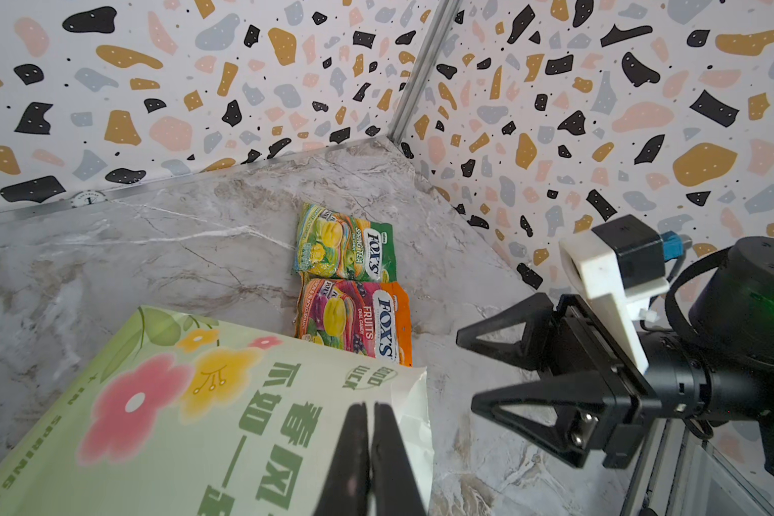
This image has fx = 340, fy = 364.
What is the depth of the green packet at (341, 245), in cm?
54.9
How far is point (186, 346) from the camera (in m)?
0.245
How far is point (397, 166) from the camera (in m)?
0.742
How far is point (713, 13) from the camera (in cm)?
44.6
